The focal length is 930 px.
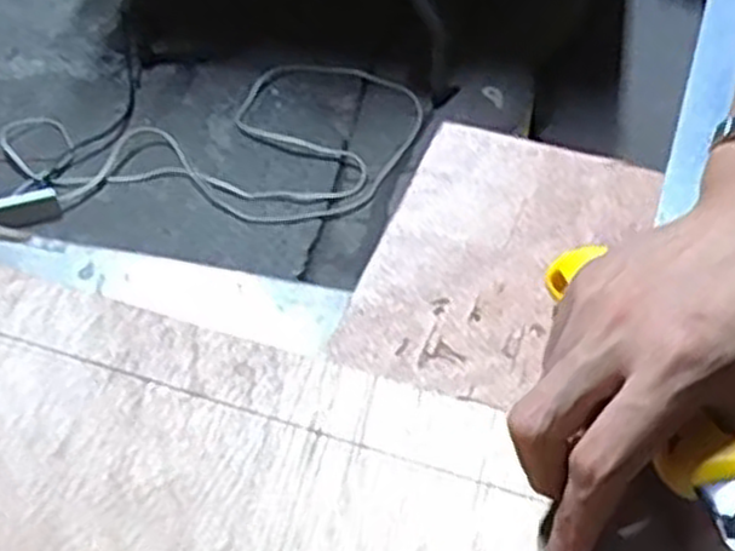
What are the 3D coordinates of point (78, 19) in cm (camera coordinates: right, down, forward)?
(-55.8, -49.2, 184.5)

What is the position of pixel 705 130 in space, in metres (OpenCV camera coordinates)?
(0.167, -0.071, 0.457)

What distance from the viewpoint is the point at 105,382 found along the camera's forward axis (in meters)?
0.374

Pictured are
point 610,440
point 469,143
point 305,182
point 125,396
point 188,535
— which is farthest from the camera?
point 305,182

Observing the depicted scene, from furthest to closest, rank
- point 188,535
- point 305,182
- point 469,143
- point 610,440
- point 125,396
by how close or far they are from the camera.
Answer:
point 305,182 → point 469,143 → point 125,396 → point 188,535 → point 610,440

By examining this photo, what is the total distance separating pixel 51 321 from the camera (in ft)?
1.292

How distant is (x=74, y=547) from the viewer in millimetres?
330

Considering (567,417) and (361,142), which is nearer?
(567,417)

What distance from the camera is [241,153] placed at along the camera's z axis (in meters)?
1.596

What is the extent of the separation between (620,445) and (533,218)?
0.169 m

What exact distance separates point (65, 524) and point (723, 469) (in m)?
0.229

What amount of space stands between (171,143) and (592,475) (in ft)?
4.576

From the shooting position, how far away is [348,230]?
1.471 meters

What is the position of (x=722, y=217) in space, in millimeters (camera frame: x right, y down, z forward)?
(126, -20, 326)

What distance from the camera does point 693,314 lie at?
0.295 metres

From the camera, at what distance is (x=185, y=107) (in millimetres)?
1666

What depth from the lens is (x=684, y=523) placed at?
1.056 ft

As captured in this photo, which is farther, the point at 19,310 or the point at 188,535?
the point at 19,310

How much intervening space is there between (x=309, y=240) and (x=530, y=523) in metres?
1.150

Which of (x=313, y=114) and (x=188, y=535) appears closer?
(x=188, y=535)

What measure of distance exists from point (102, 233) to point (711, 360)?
1.276 meters

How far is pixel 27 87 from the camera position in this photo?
1.691 metres

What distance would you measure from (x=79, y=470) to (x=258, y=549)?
0.076 m
